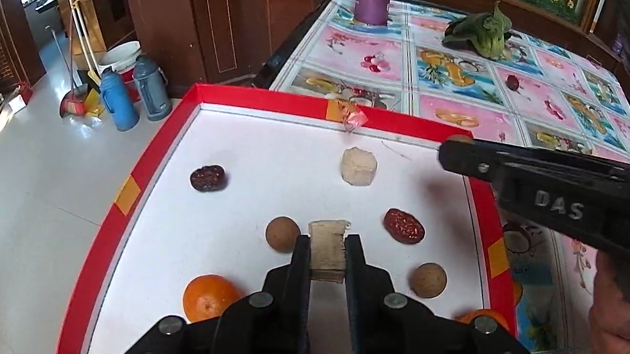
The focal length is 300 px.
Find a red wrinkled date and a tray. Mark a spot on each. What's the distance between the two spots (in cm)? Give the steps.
Red wrinkled date: at (403, 226), depth ≈ 18.7 cm
Tray: at (147, 162), depth ≈ 19.0 cm
Difference in the image plane ≈ 18.9 cm
Depth difference = 19.0 − 18.7 = 0.3 cm
Straight-line distance = √(difference in the image plane² + depth difference²) = √(18.9² + 0.3²) = 18.9 cm
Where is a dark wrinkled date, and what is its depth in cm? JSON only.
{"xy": [207, 179], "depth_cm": 19.5}
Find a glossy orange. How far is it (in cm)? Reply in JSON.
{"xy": [211, 298], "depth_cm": 12.9}
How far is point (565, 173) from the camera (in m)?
0.087
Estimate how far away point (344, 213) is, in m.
0.204
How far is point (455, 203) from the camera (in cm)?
22.0
